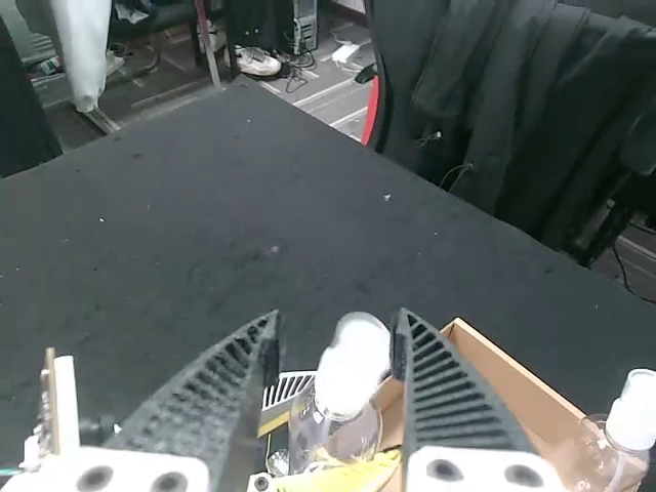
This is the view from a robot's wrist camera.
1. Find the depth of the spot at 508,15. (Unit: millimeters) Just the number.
486
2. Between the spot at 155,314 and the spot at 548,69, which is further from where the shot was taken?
spot at 548,69
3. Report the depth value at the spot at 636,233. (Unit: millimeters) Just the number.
1196
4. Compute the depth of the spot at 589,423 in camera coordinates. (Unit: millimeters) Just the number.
273
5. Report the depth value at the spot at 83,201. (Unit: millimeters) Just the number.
523
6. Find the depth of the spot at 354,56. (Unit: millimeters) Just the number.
1850
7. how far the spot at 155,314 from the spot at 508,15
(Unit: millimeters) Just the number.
463
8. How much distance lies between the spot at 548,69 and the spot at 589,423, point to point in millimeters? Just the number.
379
